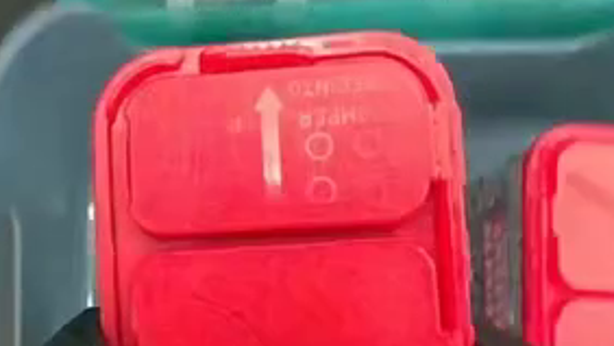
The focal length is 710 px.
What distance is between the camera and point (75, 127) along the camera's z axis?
0.204m

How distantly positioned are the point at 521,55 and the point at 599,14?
2.2 cm

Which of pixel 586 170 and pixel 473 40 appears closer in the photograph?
pixel 586 170

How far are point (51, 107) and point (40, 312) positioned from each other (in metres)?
0.061

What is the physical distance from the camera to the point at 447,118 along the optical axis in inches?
3.69

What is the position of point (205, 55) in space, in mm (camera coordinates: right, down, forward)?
(-14, -15, 94)

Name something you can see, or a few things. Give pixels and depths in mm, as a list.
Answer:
- red flip-top plastic spice box (286, 297): 88 mm

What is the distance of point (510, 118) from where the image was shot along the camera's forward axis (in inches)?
10.03

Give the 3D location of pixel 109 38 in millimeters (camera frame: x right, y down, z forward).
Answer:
(-52, -36, 185)

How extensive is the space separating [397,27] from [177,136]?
12.8cm

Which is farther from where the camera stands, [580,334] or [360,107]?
[580,334]

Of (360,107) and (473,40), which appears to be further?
(473,40)

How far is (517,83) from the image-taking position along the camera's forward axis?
0.235 meters

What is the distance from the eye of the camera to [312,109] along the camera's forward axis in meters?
0.093

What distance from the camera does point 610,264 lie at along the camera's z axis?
0.554 ft

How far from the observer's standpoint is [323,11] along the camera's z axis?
0.201 meters

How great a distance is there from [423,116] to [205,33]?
0.121 meters

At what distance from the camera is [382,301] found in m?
0.088
